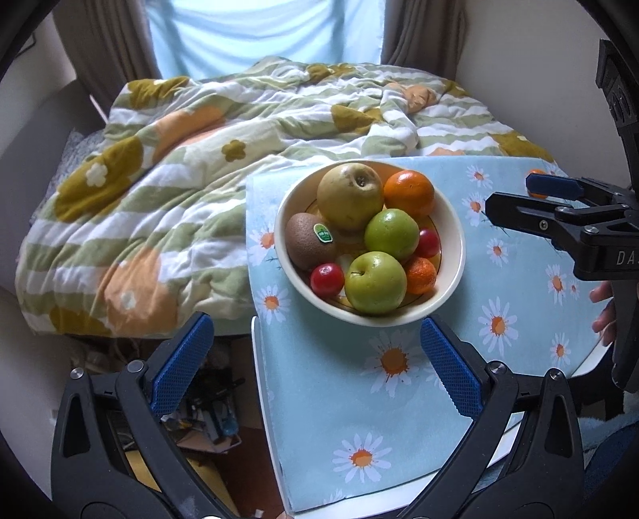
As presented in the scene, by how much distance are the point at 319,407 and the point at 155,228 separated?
1.801 ft

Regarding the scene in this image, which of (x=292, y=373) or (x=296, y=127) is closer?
(x=292, y=373)

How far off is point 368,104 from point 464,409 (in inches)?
34.78

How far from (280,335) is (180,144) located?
653 mm

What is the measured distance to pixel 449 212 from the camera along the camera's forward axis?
0.248m

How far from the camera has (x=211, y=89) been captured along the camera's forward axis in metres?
0.615

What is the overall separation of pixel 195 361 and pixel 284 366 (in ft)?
0.432

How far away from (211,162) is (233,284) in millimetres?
347

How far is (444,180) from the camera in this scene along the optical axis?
0.320m

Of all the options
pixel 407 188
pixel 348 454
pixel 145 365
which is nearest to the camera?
pixel 145 365

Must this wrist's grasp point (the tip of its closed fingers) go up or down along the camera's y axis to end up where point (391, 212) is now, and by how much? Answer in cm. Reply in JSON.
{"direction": "up", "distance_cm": 6.4}

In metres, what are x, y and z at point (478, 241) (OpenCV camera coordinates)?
(0.204, -0.004, 0.267)

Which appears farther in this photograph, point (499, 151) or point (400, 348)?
point (499, 151)

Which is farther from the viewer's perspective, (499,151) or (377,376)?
(499,151)

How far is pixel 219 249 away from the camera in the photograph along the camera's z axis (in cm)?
45.0

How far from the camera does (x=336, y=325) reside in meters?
0.222

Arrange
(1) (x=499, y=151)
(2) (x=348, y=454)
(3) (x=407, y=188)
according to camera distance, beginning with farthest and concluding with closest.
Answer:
(1) (x=499, y=151) > (3) (x=407, y=188) > (2) (x=348, y=454)

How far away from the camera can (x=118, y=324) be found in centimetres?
42.6

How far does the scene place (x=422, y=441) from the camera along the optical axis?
0.157m

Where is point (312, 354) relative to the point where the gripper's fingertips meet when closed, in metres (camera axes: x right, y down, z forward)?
(-0.005, 0.065, 0.077)

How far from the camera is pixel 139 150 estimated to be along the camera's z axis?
53.1cm

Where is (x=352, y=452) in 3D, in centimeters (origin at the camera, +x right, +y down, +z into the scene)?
(3.0, 18.4, 15.8)

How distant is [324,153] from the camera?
0.603 meters

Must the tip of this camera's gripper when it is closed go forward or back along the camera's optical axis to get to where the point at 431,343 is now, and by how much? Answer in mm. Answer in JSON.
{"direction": "back", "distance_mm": 36}

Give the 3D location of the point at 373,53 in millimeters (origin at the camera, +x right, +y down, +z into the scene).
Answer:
(345, -1185, 1163)

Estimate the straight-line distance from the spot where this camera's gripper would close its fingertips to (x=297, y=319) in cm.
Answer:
10.3

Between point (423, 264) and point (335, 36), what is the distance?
1.466m
